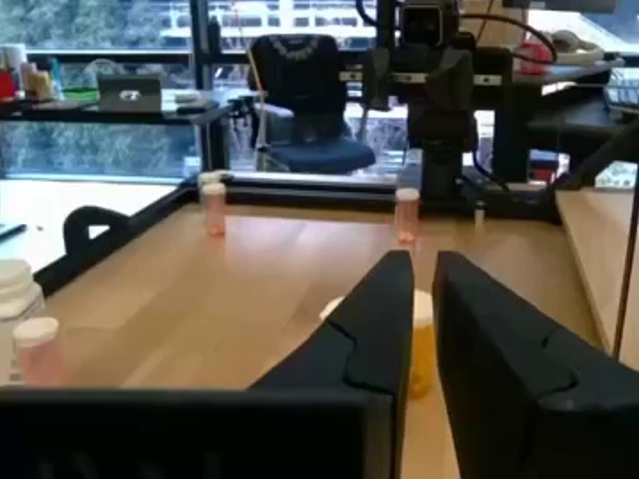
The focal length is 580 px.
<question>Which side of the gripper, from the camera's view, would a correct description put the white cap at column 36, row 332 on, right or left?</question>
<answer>left</answer>
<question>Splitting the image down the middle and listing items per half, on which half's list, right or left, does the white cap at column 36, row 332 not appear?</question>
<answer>right</answer>
